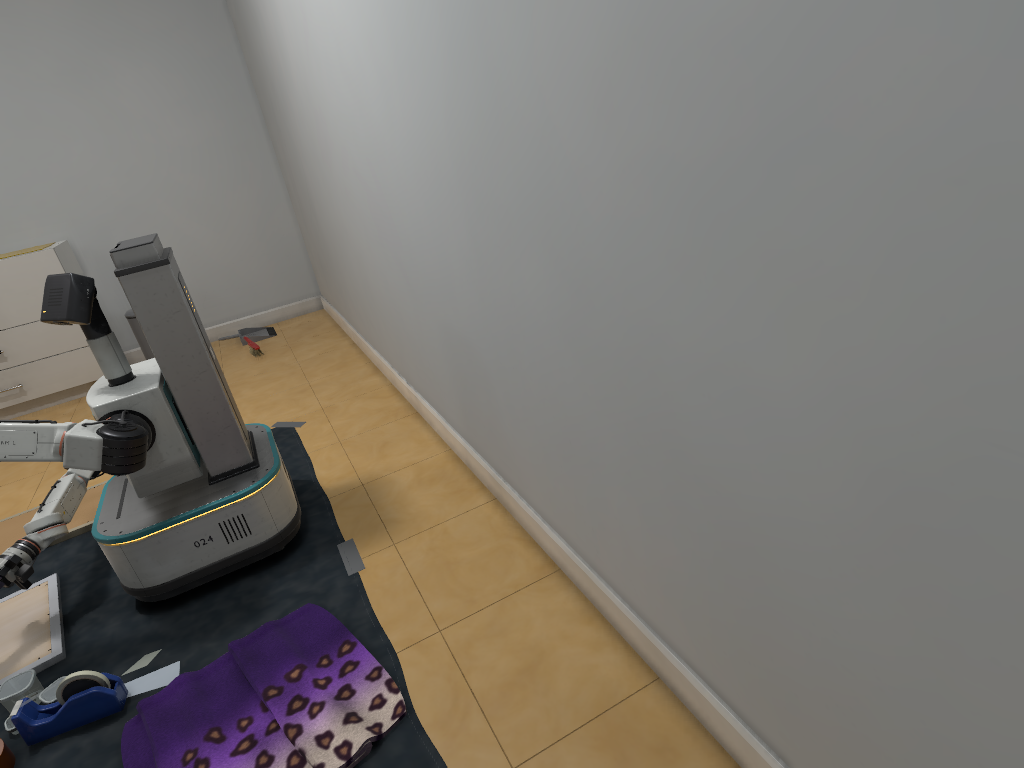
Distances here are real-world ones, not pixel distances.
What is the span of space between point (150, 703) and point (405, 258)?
1320 mm

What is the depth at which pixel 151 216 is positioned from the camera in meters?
3.716

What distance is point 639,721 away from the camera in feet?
3.716

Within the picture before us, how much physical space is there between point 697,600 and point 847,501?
426mm

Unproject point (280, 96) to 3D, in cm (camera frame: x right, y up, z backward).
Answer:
(-113.1, 140.5, -298.0)

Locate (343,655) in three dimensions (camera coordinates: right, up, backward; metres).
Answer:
(-0.386, -0.623, -1.398)

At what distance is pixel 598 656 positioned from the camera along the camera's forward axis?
1278 millimetres

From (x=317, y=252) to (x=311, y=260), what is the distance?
44.9cm

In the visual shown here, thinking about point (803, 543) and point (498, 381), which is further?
point (498, 381)

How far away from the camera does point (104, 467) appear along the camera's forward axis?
1.438 m

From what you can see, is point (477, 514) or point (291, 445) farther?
point (291, 445)

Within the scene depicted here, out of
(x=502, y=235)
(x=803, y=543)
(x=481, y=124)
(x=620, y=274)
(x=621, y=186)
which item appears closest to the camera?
(x=803, y=543)

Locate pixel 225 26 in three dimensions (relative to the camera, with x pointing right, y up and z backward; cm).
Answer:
(-168.8, 210.6, -359.3)

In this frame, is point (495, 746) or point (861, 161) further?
point (495, 746)

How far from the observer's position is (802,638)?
2.575ft

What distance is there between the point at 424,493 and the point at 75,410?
8.220 ft

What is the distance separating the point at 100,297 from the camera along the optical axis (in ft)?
12.225

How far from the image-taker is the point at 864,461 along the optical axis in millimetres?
603

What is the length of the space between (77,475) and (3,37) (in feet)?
9.119

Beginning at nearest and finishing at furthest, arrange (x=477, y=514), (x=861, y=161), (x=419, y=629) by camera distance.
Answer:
(x=861, y=161) < (x=419, y=629) < (x=477, y=514)

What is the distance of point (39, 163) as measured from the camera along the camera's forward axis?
3408 mm

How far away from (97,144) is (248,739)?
141.18 inches

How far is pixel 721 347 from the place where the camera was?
734 millimetres
